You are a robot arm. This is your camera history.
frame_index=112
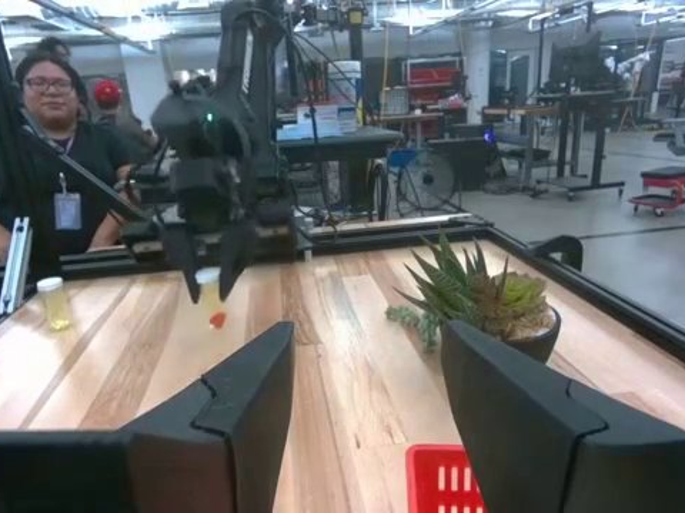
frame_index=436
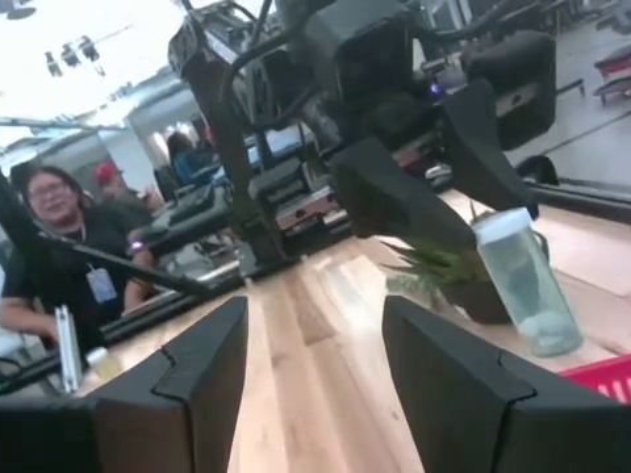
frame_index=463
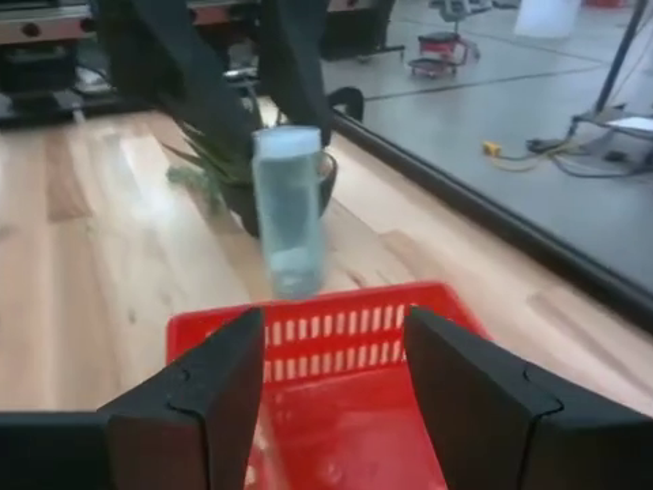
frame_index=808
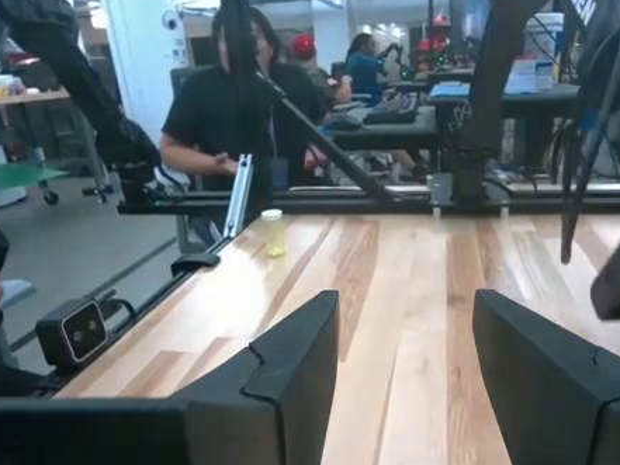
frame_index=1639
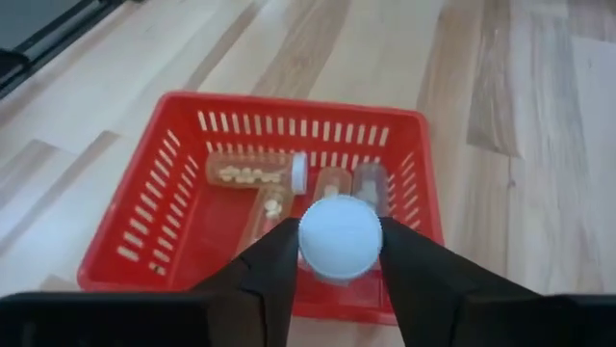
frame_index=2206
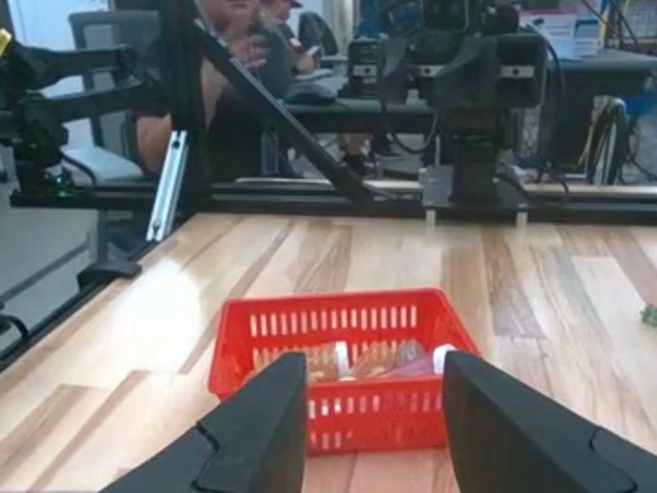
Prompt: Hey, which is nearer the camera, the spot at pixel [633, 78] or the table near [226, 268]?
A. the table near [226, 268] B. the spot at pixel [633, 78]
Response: A. the table near [226, 268]

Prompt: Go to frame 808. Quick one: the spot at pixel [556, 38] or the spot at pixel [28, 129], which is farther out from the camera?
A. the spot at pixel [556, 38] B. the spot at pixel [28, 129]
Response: B. the spot at pixel [28, 129]

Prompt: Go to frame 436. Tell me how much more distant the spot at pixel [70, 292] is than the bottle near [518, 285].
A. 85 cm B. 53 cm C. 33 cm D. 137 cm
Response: B. 53 cm

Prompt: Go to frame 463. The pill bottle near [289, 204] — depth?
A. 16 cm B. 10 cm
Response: A. 16 cm

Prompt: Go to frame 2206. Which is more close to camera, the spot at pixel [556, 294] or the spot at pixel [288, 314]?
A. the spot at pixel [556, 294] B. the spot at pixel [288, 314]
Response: B. the spot at pixel [288, 314]

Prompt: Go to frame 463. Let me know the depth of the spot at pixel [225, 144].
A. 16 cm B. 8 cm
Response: A. 16 cm

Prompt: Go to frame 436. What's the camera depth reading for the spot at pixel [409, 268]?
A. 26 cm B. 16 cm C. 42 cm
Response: C. 42 cm

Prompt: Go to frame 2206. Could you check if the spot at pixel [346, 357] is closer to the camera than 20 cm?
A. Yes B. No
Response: B. No

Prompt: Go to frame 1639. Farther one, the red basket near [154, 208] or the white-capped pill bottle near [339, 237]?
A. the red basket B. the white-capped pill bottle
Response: A. the red basket

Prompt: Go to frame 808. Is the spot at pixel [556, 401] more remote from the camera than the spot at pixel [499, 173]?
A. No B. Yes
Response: A. No

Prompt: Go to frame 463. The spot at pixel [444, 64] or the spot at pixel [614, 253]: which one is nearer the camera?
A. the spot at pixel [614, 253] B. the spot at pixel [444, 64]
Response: A. the spot at pixel [614, 253]

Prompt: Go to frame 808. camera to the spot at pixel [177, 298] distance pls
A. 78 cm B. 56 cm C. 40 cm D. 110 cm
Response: B. 56 cm

